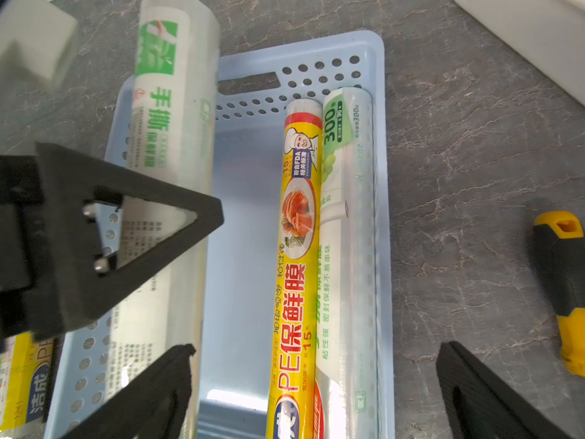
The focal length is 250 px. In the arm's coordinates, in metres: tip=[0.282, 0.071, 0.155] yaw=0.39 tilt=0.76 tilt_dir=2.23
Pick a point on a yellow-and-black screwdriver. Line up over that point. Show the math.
Yellow-and-black screwdriver: at (568, 270)
Spot straight below the gripper: (346, 330)
Gap right in the image ≈ 0.157 m
Gap up in the image ≈ 0.042 m
Image right, in the arm's axes = (cos(yaw), sin(yaw)) = (cos(0.39), sin(0.39)) = (0.925, 0.380)
Image up, in the arm's axes = (-sin(yaw), cos(yaw)) = (-0.380, 0.925)
Move = gap right × image right + gap up × image up = 0.157 × (0.925, 0.380) + 0.042 × (-0.380, 0.925) = (0.129, 0.099) m
Target = tip + move = (0.282, 0.071) + (0.129, 0.099) = (0.411, 0.170) m
Distance to move = √(0.129² + 0.099²) = 0.163 m
Lined up before moving (within 0.02 m)? 0.163 ≥ 0.02, so no
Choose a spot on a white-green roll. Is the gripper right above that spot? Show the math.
White-green roll: at (346, 374)
Spot straight below the gripper: (346, 330)
Gap right in the image ≈ -0.001 m
Gap up in the image ≈ -0.028 m
Image right, in the arm's axes = (cos(yaw), sin(yaw)) = (cos(0.39), sin(0.39)) = (0.925, 0.380)
Image up, in the arm's axes = (-sin(yaw), cos(yaw)) = (-0.380, 0.925)
Move = gap right × image right + gap up × image up = -0.001 × (0.925, 0.380) + (-0.028) × (-0.380, 0.925) = (0.010, -0.026) m
Target = tip + move = (0.282, 0.071) + (0.010, -0.026) = (0.292, 0.045) m
Distance to move = √(0.010² + (-0.026)²) = 0.028 m
Lined up (within 0.02 m)? 0.028 ≥ 0.02, so no
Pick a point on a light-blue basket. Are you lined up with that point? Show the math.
Light-blue basket: at (321, 65)
Spot straight below the gripper: (346, 330)
Gap right in the image ≈ -0.014 m
Gap up in the image ≈ 0.206 m
Image right, in the arm's axes = (cos(yaw), sin(yaw)) = (cos(0.39), sin(0.39)) = (0.925, 0.380)
Image up, in the arm's axes = (-sin(yaw), cos(yaw)) = (-0.380, 0.925)
Move = gap right × image right + gap up × image up = -0.014 × (0.925, 0.380) + 0.206 × (-0.380, 0.925) = (-0.091, 0.185) m
Target = tip + move = (0.282, 0.071) + (-0.091, 0.185) = (0.191, 0.256) m
Distance to move = √((-0.091)² + 0.185²) = 0.206 m
Lined up (within 0.02 m)? 0.206 ≥ 0.02, so no
